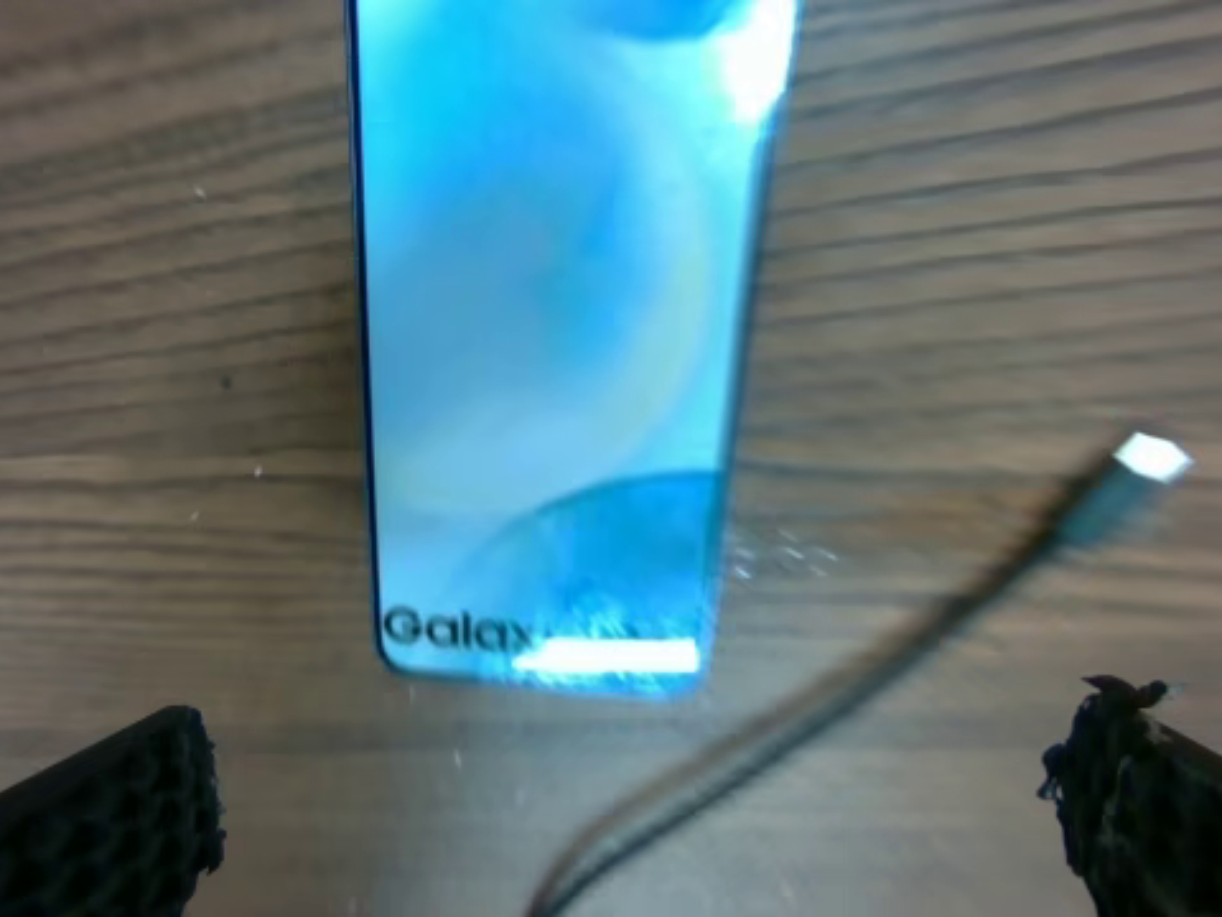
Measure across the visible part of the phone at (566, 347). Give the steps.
Actual size ≈ 7.5 cm
Endpoints: (362, 347), (744, 347)
Size in pixels = 744 − 362 = 382 px
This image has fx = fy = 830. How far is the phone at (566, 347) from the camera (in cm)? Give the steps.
Distance = focal length × actual size / size in pixels = 830 × 7.5 / 382 = 16.3 cm
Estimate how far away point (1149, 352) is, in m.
0.168
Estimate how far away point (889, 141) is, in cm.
15.4
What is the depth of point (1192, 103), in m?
0.150
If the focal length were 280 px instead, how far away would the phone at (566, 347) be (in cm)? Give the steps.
Distance = focal length × actual size / size in pixels = 280 × 7.5 / 382 = 5.5 cm
